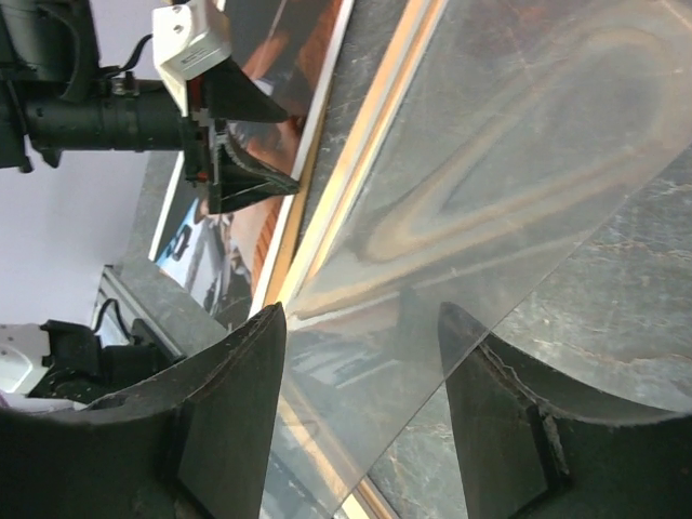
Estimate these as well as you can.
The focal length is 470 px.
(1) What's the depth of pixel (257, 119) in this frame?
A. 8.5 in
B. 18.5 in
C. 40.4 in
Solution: B
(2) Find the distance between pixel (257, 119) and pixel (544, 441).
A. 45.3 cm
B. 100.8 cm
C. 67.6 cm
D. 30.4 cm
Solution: A
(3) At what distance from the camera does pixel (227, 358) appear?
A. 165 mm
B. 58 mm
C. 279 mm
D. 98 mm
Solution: D
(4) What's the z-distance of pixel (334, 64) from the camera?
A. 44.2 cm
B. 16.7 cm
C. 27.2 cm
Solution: A
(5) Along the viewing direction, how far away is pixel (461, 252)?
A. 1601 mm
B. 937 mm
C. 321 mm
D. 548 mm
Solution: C
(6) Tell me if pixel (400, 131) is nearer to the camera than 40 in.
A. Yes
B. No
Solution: A
